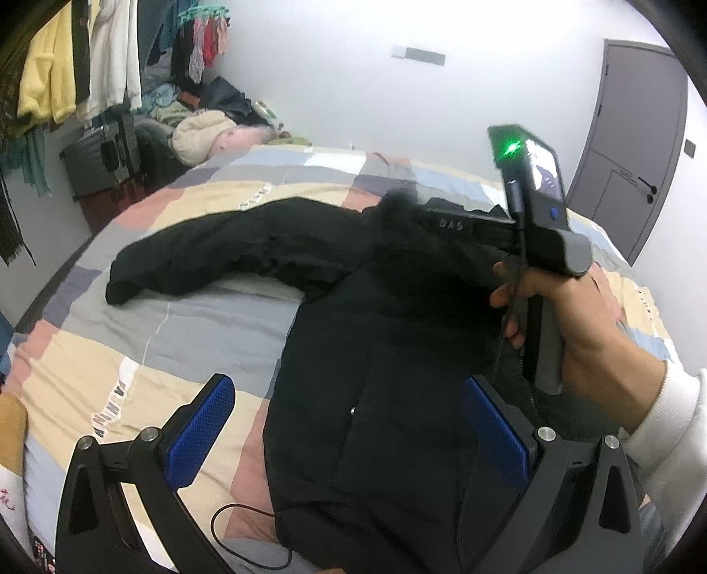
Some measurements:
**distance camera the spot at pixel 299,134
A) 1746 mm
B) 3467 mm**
A)

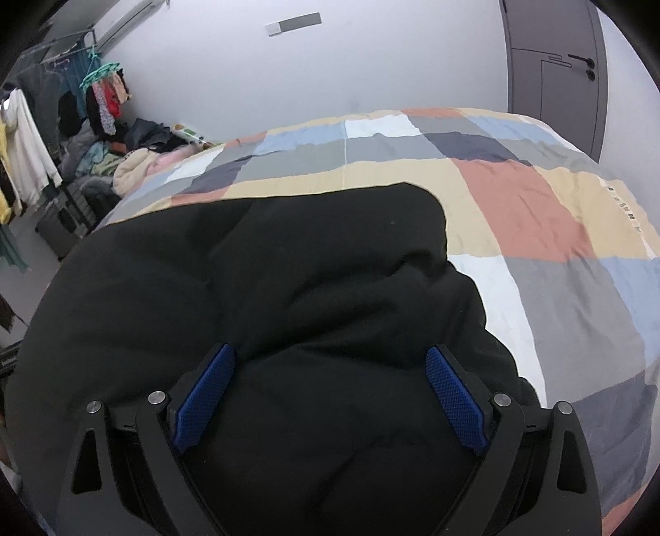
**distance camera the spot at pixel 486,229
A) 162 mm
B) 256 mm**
B)

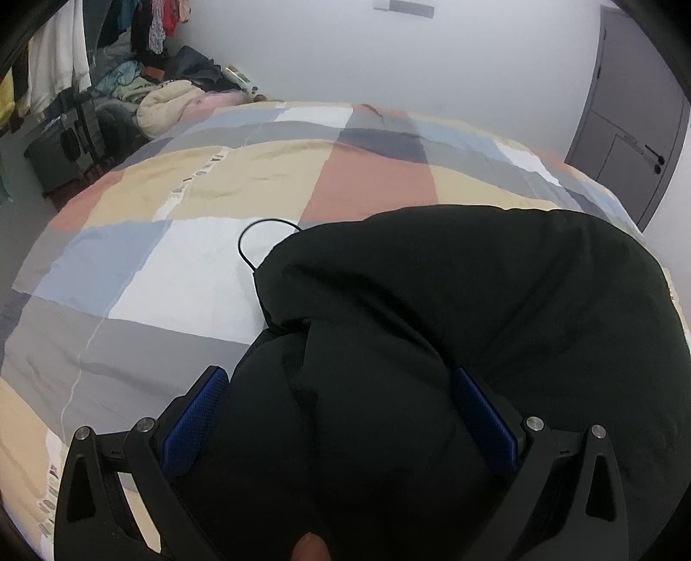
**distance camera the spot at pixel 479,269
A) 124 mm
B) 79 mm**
A)

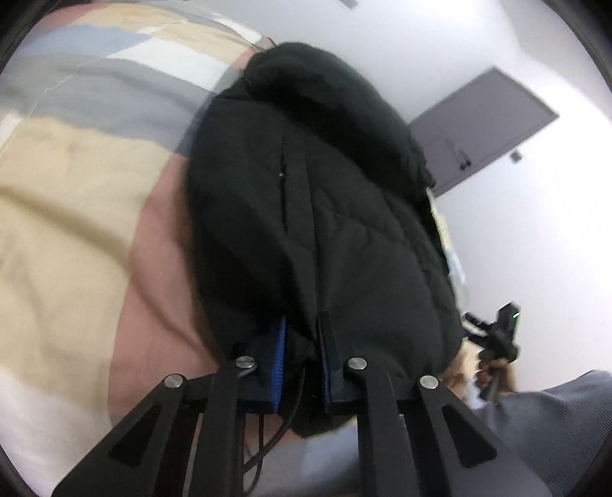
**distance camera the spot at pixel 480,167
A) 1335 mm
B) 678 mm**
A)

